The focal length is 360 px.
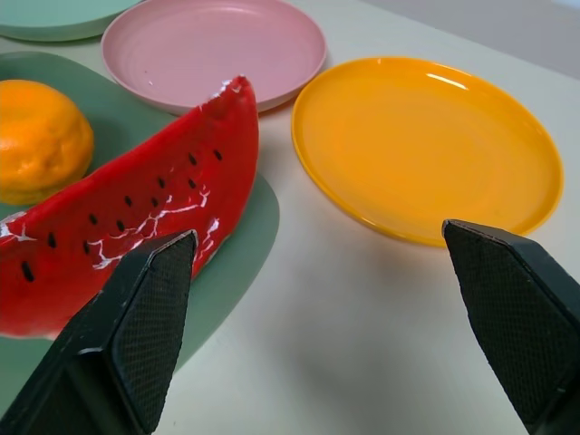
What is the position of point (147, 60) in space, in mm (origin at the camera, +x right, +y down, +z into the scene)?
(-129, -147, 331)

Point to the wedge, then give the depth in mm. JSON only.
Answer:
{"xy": [127, 217], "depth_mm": 157}

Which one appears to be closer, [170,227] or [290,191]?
[170,227]

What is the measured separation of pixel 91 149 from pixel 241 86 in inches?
4.07

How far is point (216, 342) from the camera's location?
0.623 ft

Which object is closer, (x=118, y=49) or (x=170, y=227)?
(x=170, y=227)

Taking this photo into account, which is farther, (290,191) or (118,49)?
(118,49)

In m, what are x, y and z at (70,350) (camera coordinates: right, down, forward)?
(-0.033, 0.021, 0.055)

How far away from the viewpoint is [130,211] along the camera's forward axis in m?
0.157

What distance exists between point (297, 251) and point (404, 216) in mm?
80

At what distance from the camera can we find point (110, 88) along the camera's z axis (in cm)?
30.7

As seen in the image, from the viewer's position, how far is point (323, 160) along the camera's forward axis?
0.267 meters

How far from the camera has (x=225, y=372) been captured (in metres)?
0.181

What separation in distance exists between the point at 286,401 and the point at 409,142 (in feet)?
0.713

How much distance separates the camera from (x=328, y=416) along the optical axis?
0.569 ft

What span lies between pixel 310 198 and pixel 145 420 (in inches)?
7.85

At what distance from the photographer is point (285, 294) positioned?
209mm

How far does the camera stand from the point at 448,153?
290 mm
